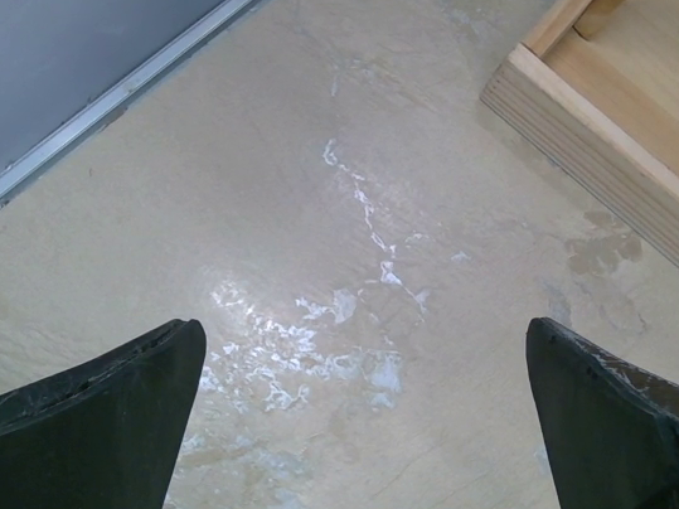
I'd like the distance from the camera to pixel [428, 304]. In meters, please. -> 0.336 meters
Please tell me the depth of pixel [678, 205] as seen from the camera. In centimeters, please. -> 31.2 centimeters
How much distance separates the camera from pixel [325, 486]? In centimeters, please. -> 30.8 centimeters
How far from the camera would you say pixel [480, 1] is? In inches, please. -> 15.4 inches
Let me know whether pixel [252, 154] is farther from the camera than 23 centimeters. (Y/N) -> Y
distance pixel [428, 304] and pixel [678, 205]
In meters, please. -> 0.165 meters
